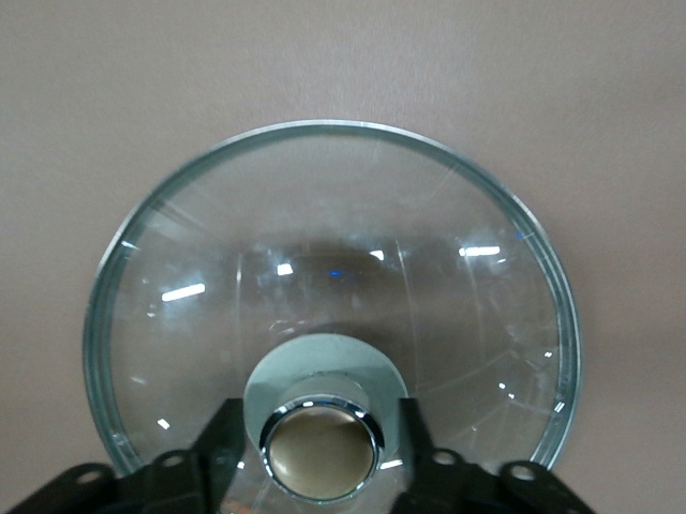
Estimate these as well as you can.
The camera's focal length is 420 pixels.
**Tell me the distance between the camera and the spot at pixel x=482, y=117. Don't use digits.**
seven inches

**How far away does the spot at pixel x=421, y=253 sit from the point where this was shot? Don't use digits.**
eight inches

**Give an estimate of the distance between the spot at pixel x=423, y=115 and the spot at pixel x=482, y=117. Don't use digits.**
one inch

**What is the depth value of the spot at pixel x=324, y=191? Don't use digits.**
eight inches

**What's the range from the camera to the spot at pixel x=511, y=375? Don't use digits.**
eight inches

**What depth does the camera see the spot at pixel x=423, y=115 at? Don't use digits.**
seven inches

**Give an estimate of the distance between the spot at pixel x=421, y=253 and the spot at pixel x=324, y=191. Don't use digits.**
two inches

